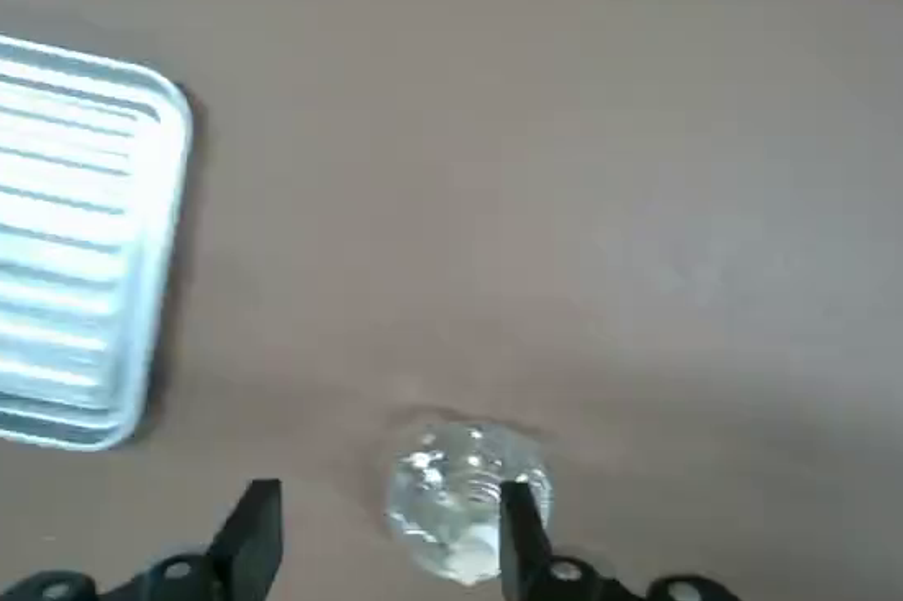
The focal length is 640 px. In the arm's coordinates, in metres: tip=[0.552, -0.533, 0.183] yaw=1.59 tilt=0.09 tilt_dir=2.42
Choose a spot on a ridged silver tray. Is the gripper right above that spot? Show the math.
Ridged silver tray: at (41, 154)
Spot straight below the gripper: (396, 374)
Offset right in the picture ≈ -0.182 m
Offset up in the picture ≈ 0.116 m
Picture right, in the arm's axes = (cos(yaw), sin(yaw)) = (cos(1.59), sin(1.59)) = (-0.019, 1.000)
Picture up, in the arm's axes = (-sin(yaw), cos(yaw)) = (-1.000, -0.019)
Move = offset right × picture right + offset up × picture up = -0.182 × (-0.019, 1.000) + 0.116 × (-1.000, -0.019) = (-0.113, -0.184) m
Goal = tip + move = (0.552, -0.533) + (-0.113, -0.184) = (0.439, -0.717) m
Distance to move = √((-0.113)² + (-0.184)²) = 0.216 m
Lined up (within 0.02 m)? 0.216 ≥ 0.02, so no
